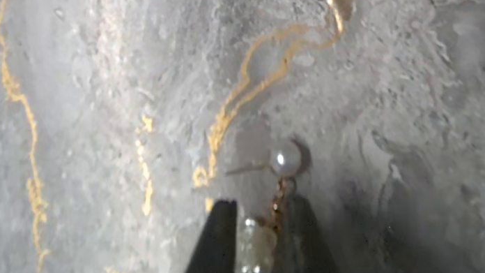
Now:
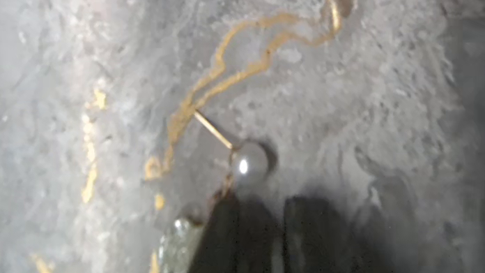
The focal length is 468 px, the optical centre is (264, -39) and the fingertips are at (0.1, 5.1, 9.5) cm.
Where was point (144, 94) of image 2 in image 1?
[184, 114]
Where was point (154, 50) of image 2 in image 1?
[188, 74]
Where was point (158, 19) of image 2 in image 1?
[188, 47]
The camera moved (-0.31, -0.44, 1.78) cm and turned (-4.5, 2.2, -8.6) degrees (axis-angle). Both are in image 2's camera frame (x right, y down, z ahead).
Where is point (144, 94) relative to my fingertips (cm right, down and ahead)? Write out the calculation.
In image 1: (184, 114)
Lens distortion: small, but non-square pixels can throw off triangulation
Depth ≈ 10.4 cm
Right of the camera ≈ -2.7 cm
Down from the camera ≈ 2.7 cm
Offset = (right, down, depth) − fingertips = (-2.7, 2.7, 10.4) − (0.1, 5.1, 9.5) = (-2.8, -2.4, 0.9) cm
Between the fingers? no
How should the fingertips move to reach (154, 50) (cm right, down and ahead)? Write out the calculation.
In image 1: (188, 74)
Lens distortion: small, but non-square pixels can throw off triangulation
Depth ≈ 10.6 cm
Right of the camera = (x − centre x) × depth ÷ focal length = (154 − 264) × 10.6 ÷ 468 = -2.5 cm
Down from the camera = (y − centre y) × depth ÷ focal length = (50 − (-39)) × 10.6 ÷ 468 = 2.0 cm
Offset = (right, down, depth) − fingertips = (-2.5, 2.0, 10.6) − (0.1, 5.1, 9.5) = (-2.6, -3.1, 1.1) cm
Between the fingers? no
